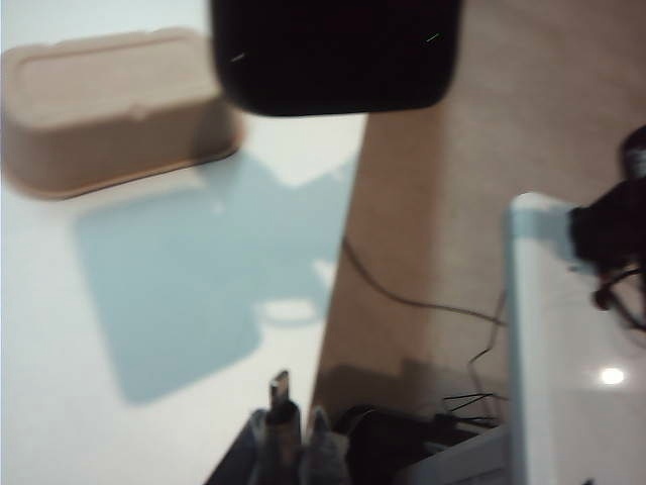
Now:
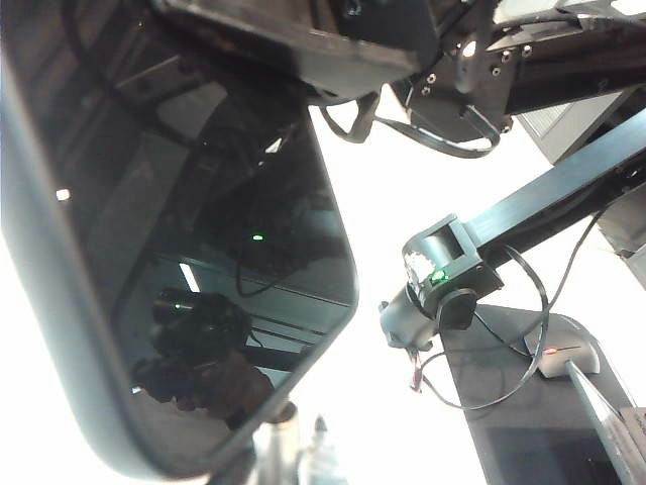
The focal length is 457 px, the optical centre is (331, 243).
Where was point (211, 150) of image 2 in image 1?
moved
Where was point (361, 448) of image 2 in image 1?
[531, 347]
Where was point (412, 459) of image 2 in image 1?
[585, 370]
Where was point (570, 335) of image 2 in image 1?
out of view
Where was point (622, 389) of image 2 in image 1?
out of view
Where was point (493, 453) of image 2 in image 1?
out of view
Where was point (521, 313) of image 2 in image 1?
out of view
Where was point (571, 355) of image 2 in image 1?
out of view
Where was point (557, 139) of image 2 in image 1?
out of view
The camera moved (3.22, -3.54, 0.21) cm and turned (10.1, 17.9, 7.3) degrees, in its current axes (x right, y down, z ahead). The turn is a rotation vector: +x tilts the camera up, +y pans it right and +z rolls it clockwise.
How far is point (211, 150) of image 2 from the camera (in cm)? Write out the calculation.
Same point in image 1: it moved, so can't triangulate
Depth ~ 8.2 cm
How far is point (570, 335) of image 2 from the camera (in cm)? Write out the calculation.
Same point in image 1: out of view, so can't triangulate
Depth ~ 62.0 cm
